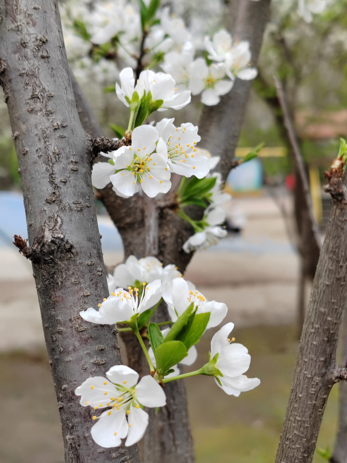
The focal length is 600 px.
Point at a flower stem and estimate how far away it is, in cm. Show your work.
Location: (143, 345)
Edge pixels: (133, 323), (153, 370)
Size in pixels = √((153 - 133)² + (370 - 323)²) = 51 px
Actual size ≈ 1.6 cm
Distance = focal length · actual size / size in pixels = 600 · 1.6 / 51 = 18.8 cm
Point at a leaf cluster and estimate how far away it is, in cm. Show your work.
Location: (176, 339)
Edge pixels: (156, 370), (206, 312)
Size in pixels = √((206 - 156)² + (370 - 312)²) = 77 px
Actual size ≈ 2.4 cm
Distance = focal length · actual size / size in pixels = 600 · 2.4 / 77 = 18.7 cm
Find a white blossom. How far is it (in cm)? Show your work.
Location: (120, 404)
Edge pixels: (96, 442), (138, 374)
Size in pixels = √((138 - 96)² + (442 - 374)²) = 80 px
Actual size ≈ 2.4 cm
Distance = focal length · actual size / size in pixels = 600 · 2.4 / 80 = 18.0 cm
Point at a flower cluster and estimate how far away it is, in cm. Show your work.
Location: (161, 347)
Edge pixels: (105, 446), (191, 283)
Size in pixels = √((191 - 105)² + (446 - 283)²) = 184 px
Actual size ≈ 5.9 cm
Distance = focal length · actual size / size in pixels = 600 · 5.9 / 184 = 19.2 cm
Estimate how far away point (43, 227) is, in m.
0.205
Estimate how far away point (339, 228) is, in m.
0.210
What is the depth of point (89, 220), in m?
0.209
